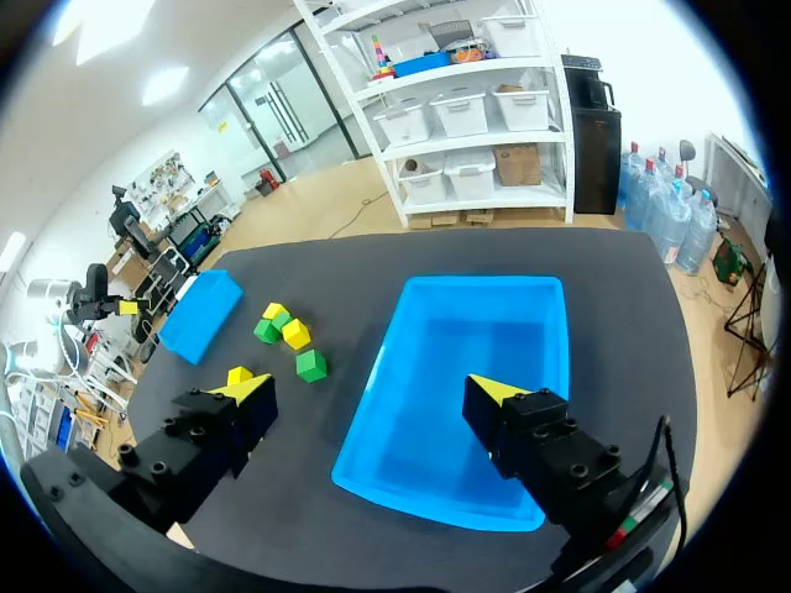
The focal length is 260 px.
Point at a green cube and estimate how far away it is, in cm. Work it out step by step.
Location: (312, 365)
Edges: (306, 352), (316, 381)
Size in pixels = √((316 - 306)² + (381 - 352)²) = 31 px
Physical size ≈ 4.0 cm
Distance from the camera = focal length · physical size / size in pixels = 260 · 4.0 / 31 = 33.5 cm
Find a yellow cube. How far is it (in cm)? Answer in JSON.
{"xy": [294, 332], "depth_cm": 37.1}
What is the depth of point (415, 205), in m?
1.612
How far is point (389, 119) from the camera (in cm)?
121.7
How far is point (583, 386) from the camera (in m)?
0.196
